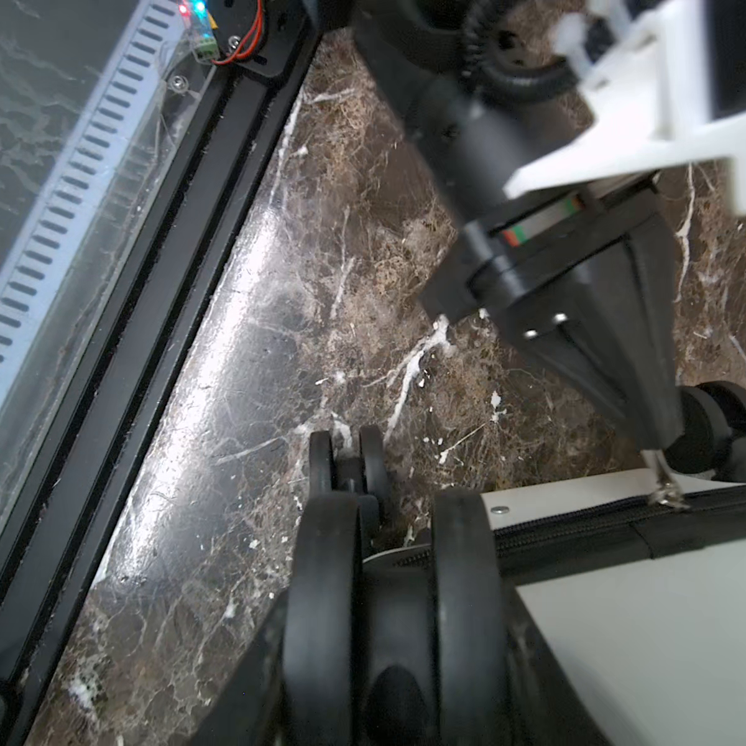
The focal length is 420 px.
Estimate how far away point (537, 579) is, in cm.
14.4
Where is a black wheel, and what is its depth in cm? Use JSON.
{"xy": [316, 651], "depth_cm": 6.8}
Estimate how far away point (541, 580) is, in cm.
14.4
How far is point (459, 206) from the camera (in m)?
0.17
